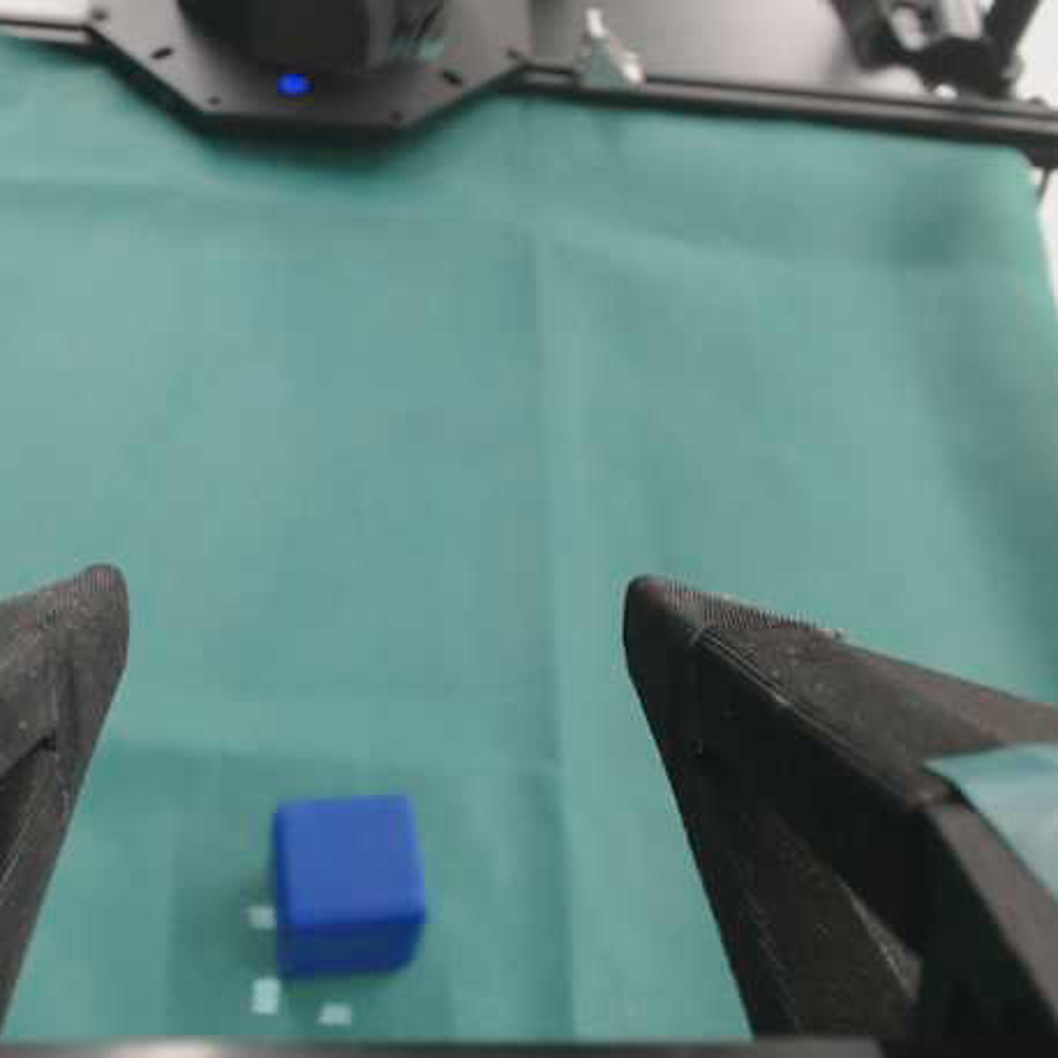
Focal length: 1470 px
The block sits 394 millimeters from the camera.
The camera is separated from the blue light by 630 millimeters.
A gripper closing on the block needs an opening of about 40 millimeters.
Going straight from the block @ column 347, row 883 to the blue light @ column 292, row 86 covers 373 millimeters.
